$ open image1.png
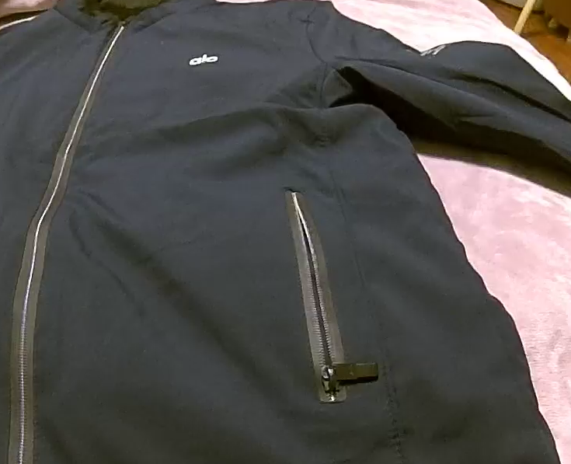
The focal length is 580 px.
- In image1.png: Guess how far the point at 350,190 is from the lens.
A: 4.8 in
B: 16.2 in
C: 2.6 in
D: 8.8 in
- B
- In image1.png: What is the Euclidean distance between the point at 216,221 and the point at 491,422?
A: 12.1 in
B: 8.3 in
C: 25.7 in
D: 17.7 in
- B
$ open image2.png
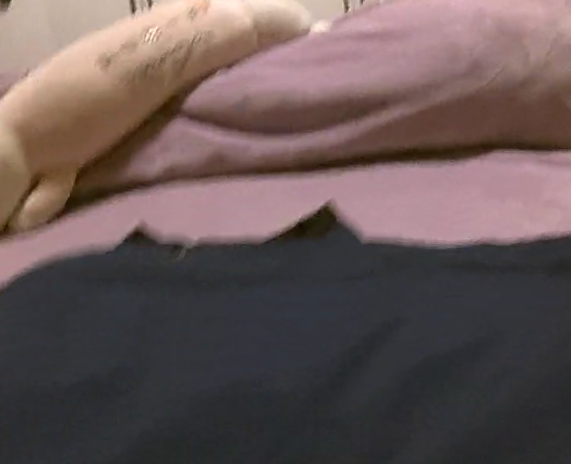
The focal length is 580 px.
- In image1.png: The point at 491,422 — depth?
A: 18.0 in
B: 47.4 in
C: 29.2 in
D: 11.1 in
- D
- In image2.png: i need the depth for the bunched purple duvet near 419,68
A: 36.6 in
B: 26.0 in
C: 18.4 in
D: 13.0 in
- B
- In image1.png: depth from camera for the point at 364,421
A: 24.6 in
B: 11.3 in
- B
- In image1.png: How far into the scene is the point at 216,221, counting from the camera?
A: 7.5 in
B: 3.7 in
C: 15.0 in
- C
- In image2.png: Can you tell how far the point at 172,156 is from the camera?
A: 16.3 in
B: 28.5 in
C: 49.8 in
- B
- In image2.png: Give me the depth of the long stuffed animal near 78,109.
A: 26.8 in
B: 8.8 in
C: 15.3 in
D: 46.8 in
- A
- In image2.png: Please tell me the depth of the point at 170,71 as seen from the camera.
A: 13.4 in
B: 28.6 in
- B
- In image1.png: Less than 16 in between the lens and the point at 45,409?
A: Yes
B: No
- A
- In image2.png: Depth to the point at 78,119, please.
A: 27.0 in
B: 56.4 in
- A
